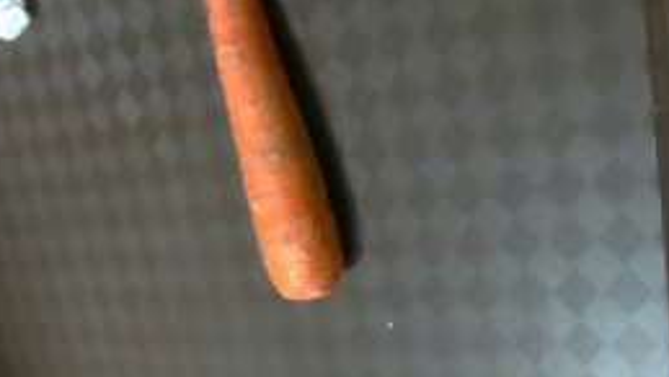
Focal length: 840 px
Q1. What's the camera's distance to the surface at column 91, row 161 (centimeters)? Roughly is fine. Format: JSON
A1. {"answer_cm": 39}

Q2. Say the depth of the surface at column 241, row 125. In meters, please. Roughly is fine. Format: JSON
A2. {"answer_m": 0.31}

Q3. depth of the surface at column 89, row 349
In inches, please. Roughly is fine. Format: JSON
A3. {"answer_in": 16}

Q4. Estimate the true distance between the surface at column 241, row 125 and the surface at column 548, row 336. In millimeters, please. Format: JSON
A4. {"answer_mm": 131}

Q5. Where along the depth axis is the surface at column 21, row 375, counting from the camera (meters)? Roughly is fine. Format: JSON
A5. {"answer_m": 0.46}

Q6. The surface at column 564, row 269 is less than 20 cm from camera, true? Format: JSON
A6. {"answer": false}

